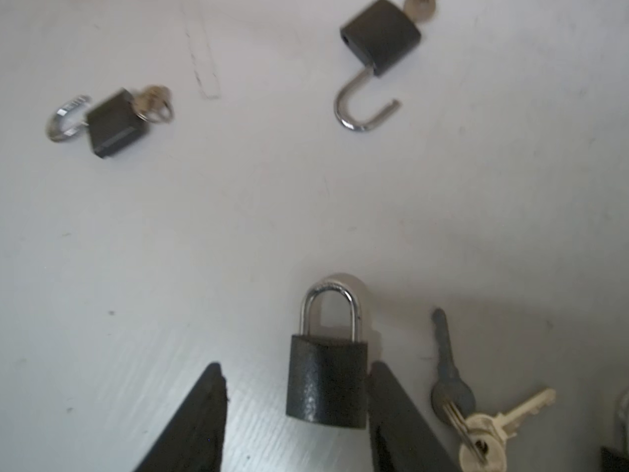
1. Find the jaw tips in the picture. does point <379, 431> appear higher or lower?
lower
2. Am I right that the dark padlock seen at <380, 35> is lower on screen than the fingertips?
no
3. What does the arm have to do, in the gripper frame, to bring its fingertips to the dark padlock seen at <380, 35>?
right by 4.4 centimetres, then up by 7.7 centimetres, then forward by 12.4 centimetres
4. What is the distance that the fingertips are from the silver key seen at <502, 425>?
8.7 centimetres
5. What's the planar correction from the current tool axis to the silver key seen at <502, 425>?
right by 7.6 centimetres, then down by 4.0 centimetres
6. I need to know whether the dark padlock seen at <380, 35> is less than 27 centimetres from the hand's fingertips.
yes
